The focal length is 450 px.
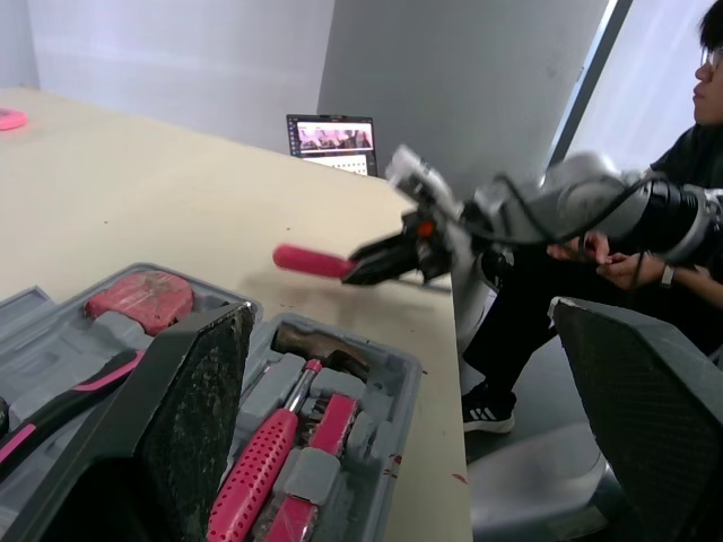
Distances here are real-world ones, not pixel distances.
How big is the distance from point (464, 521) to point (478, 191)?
251 millimetres

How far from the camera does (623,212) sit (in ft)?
1.109

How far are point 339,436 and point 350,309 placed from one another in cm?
15.4

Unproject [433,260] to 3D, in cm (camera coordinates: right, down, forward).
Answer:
(6.0, -1.0, 38.0)

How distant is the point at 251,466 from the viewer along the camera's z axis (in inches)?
8.76

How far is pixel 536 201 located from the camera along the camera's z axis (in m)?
0.351

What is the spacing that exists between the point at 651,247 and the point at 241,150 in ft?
1.957

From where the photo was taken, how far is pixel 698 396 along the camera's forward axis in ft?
0.197

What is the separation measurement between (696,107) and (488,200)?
638mm

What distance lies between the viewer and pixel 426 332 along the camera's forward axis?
0.385m

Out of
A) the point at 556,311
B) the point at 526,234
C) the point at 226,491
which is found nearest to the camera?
the point at 556,311

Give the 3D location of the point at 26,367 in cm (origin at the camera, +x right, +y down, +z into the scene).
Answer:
(-19.3, 5.5, 25.2)

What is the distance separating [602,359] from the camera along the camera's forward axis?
3.27 inches

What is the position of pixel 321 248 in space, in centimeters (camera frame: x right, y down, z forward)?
(-4.5, -2.5, 47.6)

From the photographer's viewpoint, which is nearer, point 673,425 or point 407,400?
point 673,425

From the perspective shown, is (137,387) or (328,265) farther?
(328,265)

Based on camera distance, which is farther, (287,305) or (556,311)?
(287,305)

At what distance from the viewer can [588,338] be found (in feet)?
0.290

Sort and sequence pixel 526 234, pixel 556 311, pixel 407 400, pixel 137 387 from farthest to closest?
pixel 526 234
pixel 407 400
pixel 556 311
pixel 137 387

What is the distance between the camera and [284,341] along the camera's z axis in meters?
0.313

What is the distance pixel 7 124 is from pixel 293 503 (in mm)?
658

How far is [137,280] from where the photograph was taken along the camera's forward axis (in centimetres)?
32.6
